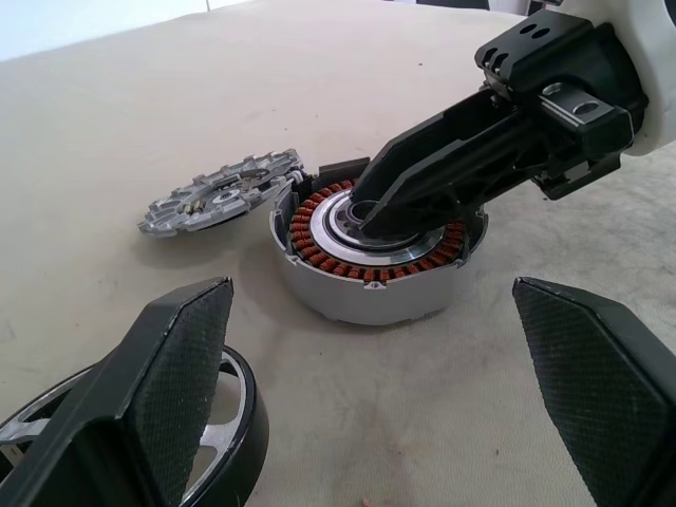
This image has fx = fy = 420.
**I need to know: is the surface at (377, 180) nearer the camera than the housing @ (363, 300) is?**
No.

